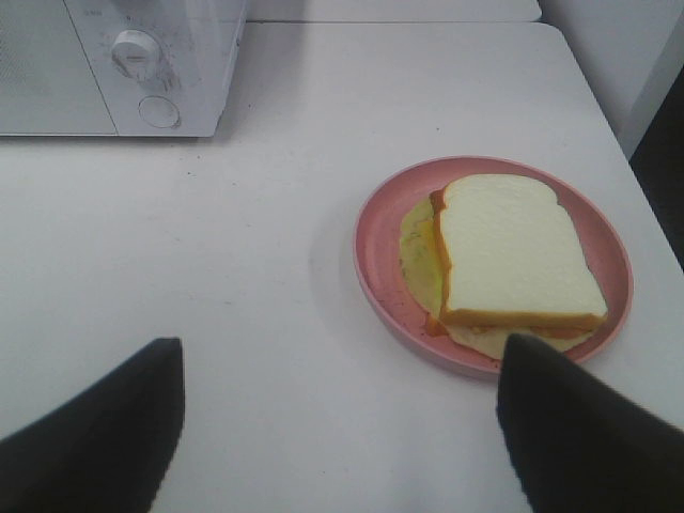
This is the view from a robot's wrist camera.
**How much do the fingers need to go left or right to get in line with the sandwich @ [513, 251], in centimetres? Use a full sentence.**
For the fingers to line up with the sandwich @ [513, 251], the hand should shift 12.9 centimetres right.

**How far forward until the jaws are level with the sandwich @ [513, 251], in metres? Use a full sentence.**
The along-axis distance from the fingertips to the sandwich @ [513, 251] works out to 0.253 metres.

